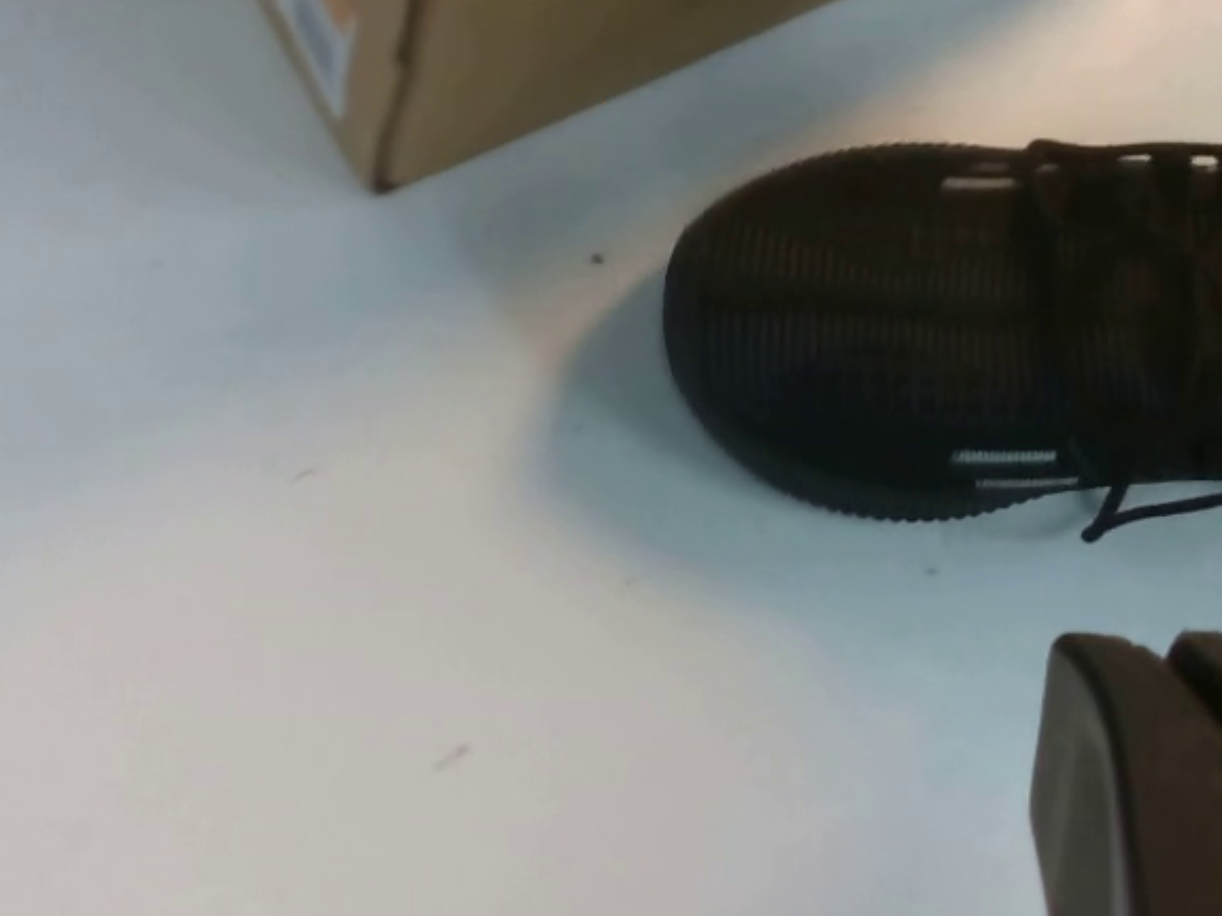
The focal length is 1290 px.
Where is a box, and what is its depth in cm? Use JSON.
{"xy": [440, 45], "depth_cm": 24.9}
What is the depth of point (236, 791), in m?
0.288
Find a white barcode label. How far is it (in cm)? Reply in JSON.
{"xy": [321, 9], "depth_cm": 27.3}
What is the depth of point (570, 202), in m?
0.334
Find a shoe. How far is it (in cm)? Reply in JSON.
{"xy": [917, 332], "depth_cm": 29.4}
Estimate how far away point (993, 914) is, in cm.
33.4
